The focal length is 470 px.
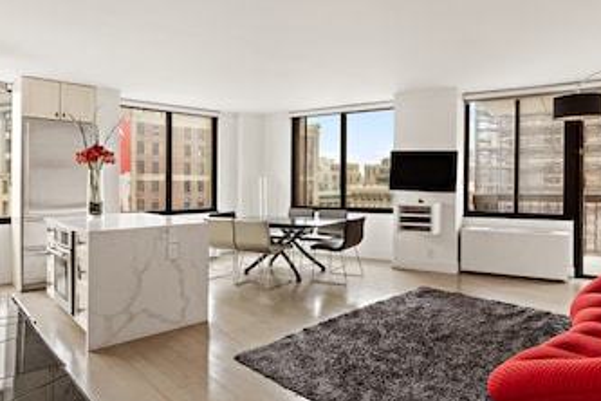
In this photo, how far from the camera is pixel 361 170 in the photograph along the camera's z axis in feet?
25.3

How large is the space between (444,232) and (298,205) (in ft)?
9.93

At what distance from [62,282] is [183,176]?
3.80 m

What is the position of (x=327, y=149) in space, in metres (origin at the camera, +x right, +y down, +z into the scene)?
(0.52, -0.91, 8.13)

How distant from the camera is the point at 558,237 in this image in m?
5.41

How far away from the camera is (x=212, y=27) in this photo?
148 inches

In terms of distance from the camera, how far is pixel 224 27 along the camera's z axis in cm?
376

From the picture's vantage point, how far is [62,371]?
5.07 ft

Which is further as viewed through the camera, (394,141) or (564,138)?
(394,141)

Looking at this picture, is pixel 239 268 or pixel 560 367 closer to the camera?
pixel 560 367

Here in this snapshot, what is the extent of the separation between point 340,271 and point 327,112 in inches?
113

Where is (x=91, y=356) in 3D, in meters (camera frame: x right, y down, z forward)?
(-1.46, 1.10, 3.64)

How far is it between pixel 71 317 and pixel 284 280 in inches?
91.3

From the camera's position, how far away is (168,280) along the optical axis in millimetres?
4108

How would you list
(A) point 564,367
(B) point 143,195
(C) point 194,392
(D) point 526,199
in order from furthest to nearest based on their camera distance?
(B) point 143,195 → (D) point 526,199 → (C) point 194,392 → (A) point 564,367

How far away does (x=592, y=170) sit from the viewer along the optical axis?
5.41m

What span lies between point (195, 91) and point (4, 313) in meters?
4.81

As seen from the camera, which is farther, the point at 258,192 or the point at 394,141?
the point at 258,192

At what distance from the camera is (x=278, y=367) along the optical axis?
129 inches

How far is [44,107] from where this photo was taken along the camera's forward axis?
581cm

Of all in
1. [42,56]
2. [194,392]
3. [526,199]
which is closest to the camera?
[194,392]

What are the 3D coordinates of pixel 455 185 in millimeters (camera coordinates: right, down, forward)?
(2127, -214, 6126)

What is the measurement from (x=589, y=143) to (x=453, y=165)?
169cm
